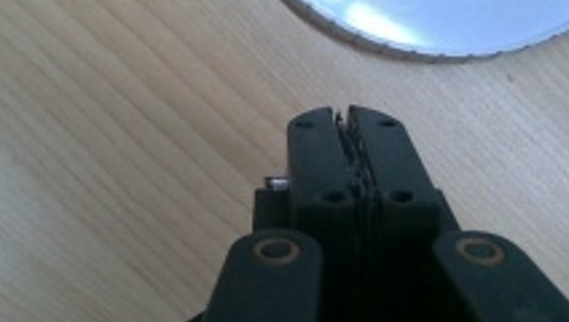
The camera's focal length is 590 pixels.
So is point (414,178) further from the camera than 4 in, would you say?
No.
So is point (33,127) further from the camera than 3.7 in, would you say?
Yes.
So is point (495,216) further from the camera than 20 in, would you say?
No.
